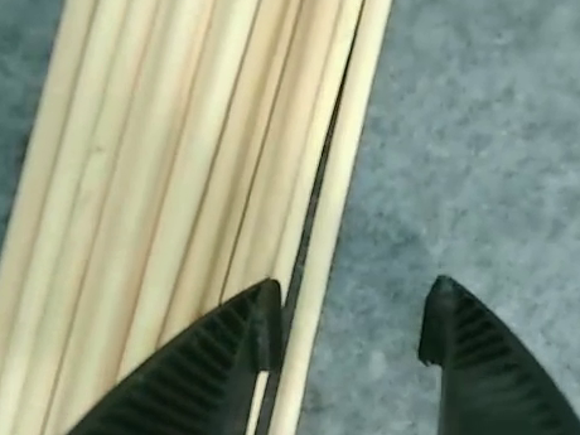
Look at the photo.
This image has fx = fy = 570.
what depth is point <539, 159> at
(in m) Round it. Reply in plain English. Estimated at 0.13 m.
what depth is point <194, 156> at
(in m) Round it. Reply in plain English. Estimated at 0.12 m.
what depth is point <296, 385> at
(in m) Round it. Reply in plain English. Estimated at 0.13 m.
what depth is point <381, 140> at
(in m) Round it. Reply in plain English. Estimated at 0.13 m.
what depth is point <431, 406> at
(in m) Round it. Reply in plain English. Estimated at 0.14 m.
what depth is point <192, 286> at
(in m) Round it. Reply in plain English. Estimated at 0.13 m.
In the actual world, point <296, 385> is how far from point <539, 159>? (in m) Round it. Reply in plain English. That's roughly 0.08 m.
